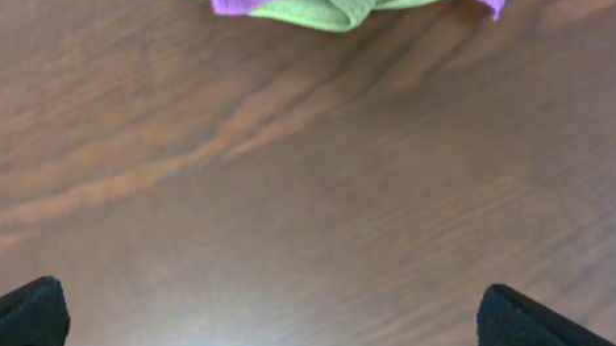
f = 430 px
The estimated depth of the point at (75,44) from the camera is 0.30 m.
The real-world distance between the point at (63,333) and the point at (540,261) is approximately 0.26 m.
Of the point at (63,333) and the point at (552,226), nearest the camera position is the point at (63,333).
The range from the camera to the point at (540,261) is 0.27 m.
